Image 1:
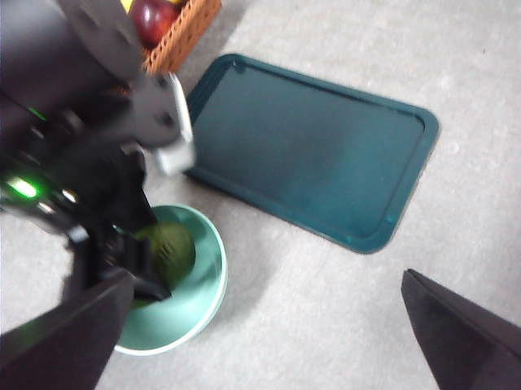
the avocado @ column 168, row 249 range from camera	0.285 meters.
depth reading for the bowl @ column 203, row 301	0.332 meters.
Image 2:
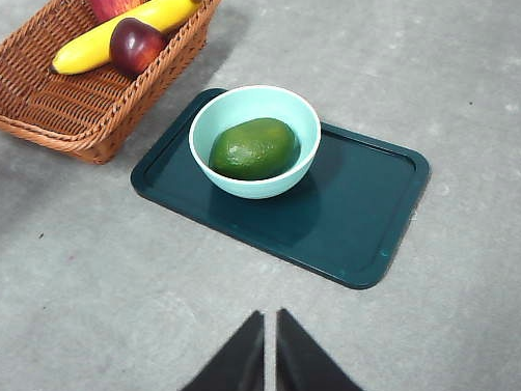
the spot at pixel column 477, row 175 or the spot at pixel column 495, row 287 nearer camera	The spot at pixel column 495, row 287.
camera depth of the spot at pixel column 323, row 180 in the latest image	0.456 meters.
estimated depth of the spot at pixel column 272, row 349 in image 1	0.306 meters.
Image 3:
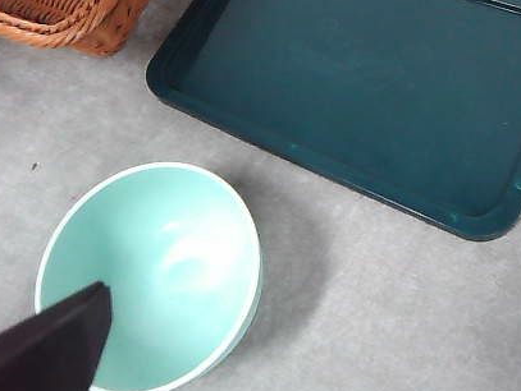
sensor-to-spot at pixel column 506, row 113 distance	0.330 meters.
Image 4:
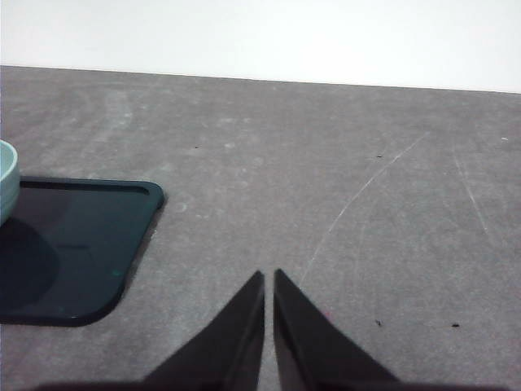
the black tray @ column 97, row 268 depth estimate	0.272 meters.
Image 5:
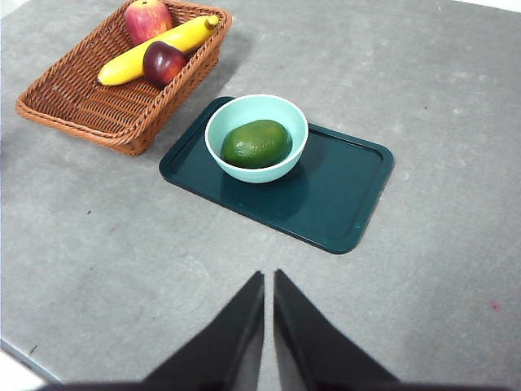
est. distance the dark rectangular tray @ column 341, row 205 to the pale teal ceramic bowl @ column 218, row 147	0.159 meters.
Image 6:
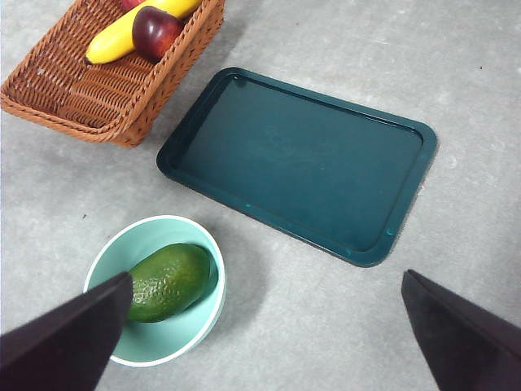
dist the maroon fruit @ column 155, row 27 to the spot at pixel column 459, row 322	0.433 meters.
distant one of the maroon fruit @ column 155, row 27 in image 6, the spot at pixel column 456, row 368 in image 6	The maroon fruit @ column 155, row 27 in image 6.
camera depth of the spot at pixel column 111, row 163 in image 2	0.498 meters.
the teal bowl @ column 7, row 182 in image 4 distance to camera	0.268 meters.
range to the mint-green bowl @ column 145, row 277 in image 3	0.356 meters.
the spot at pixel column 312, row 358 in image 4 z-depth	0.073 meters.
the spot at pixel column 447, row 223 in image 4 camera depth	0.342 meters.
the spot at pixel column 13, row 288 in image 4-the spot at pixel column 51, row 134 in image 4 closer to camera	The spot at pixel column 13, row 288 in image 4.
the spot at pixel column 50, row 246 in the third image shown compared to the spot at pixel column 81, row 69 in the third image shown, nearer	The spot at pixel column 50, row 246 in the third image shown.
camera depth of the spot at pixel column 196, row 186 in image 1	0.386 meters.
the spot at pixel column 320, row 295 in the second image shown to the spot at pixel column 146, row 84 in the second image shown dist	0.270 meters.
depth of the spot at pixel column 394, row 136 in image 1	0.363 meters.
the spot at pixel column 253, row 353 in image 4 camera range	0.094 meters.
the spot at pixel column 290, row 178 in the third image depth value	0.361 meters.
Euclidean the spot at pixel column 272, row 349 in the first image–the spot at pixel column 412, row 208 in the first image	0.174 meters.
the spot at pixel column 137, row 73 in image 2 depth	0.524 meters.
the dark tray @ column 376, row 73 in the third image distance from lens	0.365 meters.
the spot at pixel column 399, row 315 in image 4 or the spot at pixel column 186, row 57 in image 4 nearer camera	The spot at pixel column 399, row 315 in image 4.
